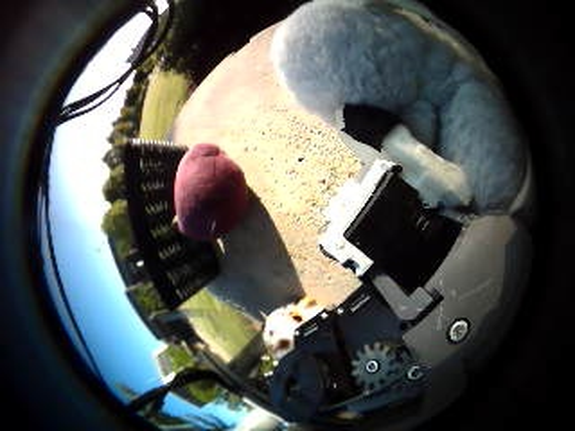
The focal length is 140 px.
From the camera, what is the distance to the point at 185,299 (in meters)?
0.191

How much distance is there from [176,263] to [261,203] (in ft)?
0.643

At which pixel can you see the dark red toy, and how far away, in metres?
(209, 191), 0.114 metres

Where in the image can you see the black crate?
(162,243)

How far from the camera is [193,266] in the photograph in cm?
22.1

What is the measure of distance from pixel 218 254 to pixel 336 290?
24.0 centimetres

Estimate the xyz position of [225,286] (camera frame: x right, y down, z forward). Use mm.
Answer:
(-159, 196, 312)

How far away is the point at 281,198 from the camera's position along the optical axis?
0.496 feet

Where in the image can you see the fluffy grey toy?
[396, 72]

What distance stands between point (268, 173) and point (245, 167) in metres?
0.039

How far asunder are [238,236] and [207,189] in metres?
0.115

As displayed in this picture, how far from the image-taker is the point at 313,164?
12.3cm

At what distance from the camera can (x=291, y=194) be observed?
143 millimetres

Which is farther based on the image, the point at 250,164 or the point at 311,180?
the point at 250,164

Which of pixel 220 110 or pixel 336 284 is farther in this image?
pixel 220 110

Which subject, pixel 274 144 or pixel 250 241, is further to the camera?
pixel 250 241

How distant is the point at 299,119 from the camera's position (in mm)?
117

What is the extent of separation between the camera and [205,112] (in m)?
0.191

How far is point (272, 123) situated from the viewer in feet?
0.437

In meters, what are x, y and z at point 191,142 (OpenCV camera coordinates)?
(-0.204, -0.150, 0.235)
